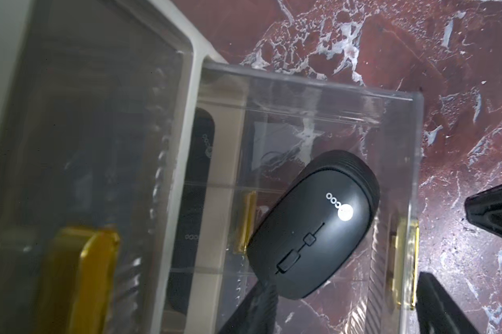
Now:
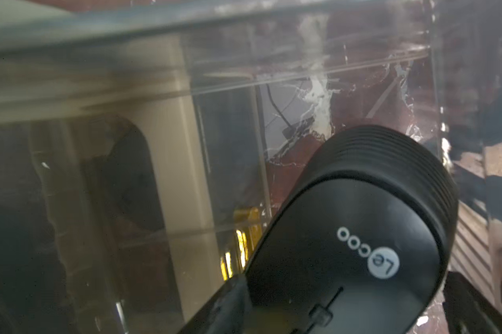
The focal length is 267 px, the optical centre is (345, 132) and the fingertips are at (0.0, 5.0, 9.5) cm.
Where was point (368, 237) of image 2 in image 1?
[340, 199]
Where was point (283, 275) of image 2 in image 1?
[291, 216]
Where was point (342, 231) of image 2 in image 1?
[328, 194]
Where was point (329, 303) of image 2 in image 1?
[315, 232]
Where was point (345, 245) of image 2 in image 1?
[329, 201]
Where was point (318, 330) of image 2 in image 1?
[306, 248]
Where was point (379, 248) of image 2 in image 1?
[344, 204]
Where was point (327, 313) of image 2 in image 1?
[313, 237]
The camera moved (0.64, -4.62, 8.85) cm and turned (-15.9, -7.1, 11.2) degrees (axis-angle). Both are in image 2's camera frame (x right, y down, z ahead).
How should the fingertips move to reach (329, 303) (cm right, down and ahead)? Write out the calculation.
In image 1: (315, 232)
Lens distortion: small
Without the rotation = (315, 232) rotated by (15.9, 7.1, -11.2) degrees = (361, 154)
Parallax in y = 154 - 303 = -149 px
Pixels from centre = 154 - 132 = 22 px
Depth = (focal length * move down - pixels from centre * move ahead) / parallax = (267 * (-4.62) - 22 * 8.85) / (-149) = (-1233.54 - 194.7) / (-149) = -1428.24 / (-149) = 9.6 cm
Right of the camera ~ -0.6 cm
Down from the camera ~ 5.7 cm
From the fingertips = (right, down, depth) - fingertips = (-0.6, 5.7, 9.6) - (0.0, 5.0, 9.5) = (-0.6, 0.7, 0.1) cm
If I closed now, would that point be between the fingertips? yes
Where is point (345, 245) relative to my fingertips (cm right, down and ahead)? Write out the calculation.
In image 1: (329, 201)
Lens distortion: small
Without the rotation = (329, 201) rotated by (15.9, 7.1, -11.2) degrees = (368, 124)
Parallax in y = 124 - 245 = -121 px
Pixels from centre = 124 - 132 = -8 px
Depth = (focal length * move down - pixels from centre * move ahead) / parallax = (267 * (-4.62) - (-8) * 8.85) / (-121) = (-1233.54 - (-70.8)) / (-121) = -1162.74 / (-121) = 9.6 cm
Right of the camera ~ 0.0 cm
Down from the camera ~ 3.8 cm
From the fingertips = (right, down, depth) - fingertips = (0.0, 3.8, 9.6) - (0.0, 5.0, 9.5) = (0.0, -1.2, 0.1) cm
If I closed now, would that point be between the fingertips? maybe
